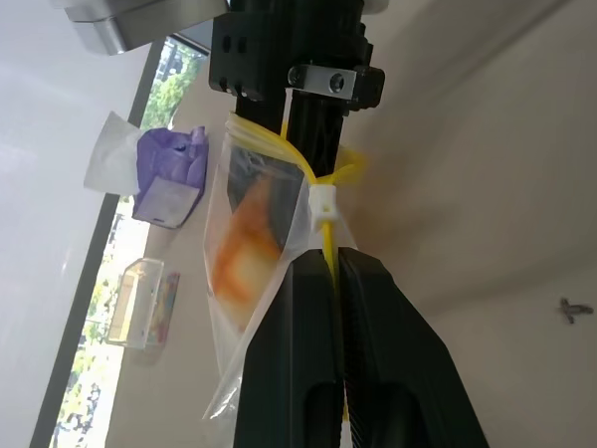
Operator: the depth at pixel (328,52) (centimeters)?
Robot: 14.0 cm.
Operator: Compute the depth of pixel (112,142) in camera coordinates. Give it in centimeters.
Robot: 43.3 cm.
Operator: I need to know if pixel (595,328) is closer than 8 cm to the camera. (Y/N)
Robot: N.
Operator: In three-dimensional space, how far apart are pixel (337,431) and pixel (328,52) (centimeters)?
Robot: 12.2 cm.
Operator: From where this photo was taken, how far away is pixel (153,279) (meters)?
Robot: 0.432 m.
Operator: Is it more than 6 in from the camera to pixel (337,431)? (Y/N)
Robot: N.
